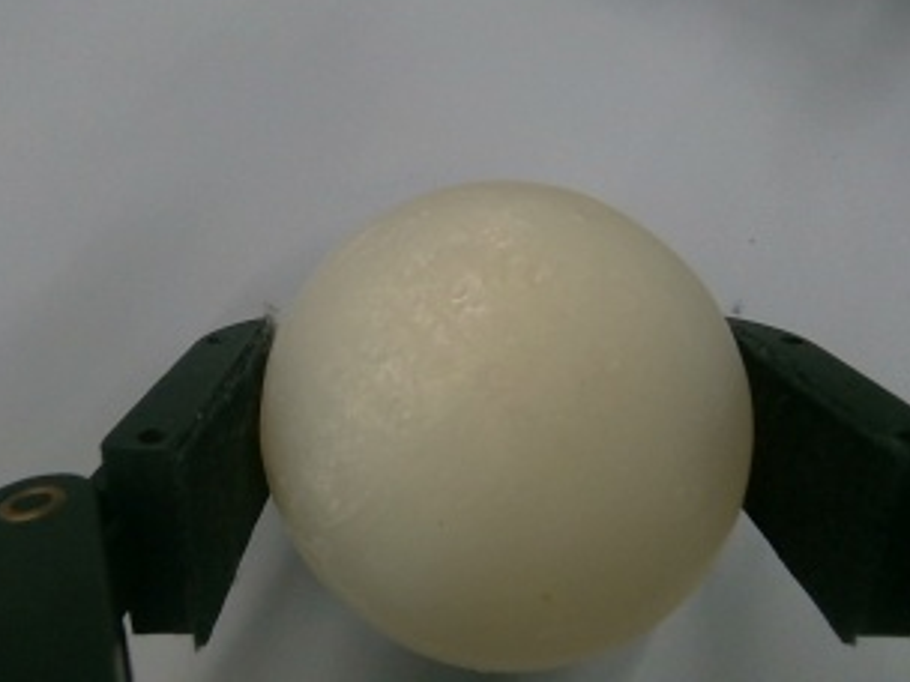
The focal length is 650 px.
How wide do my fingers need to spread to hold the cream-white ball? 6.0 cm
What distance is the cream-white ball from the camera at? 7.2 cm
